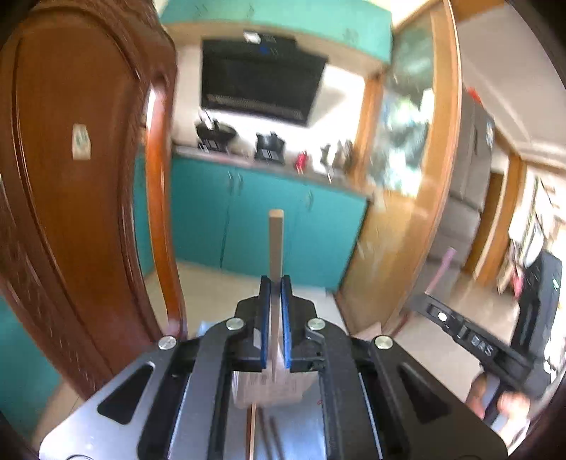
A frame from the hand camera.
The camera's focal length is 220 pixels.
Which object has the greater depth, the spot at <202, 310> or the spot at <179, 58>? The spot at <179, 58>.
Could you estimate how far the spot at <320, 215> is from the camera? Around 1307 millimetres.
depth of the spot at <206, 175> Around 1200 millimetres.
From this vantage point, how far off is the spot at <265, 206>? Around 1276 millimetres.
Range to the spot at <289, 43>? Around 1120 millimetres.
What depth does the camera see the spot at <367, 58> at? Around 1107 millimetres.
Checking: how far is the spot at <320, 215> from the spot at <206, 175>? Around 724 millimetres.
